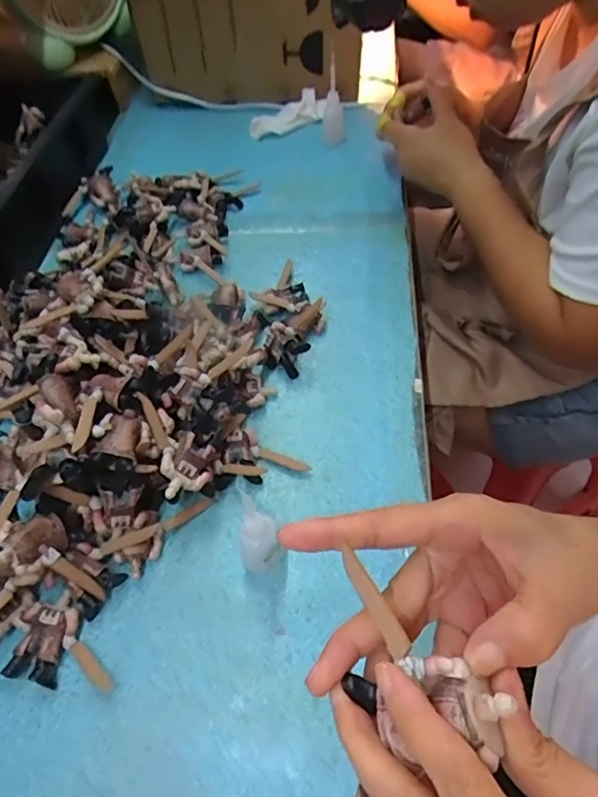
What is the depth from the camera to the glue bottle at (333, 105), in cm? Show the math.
Edges: (332, 50), (336, 146)
Actual size across the view ≈ 12.6 cm
Size in pixels = √((336 − 332)² + (146 − 50)²) = 96 px
Focal length ≈ 510 px
Distance = focal length × actual size ÷ size in pixels = 510 × 12.6 ÷ 96 = 66.9 cm
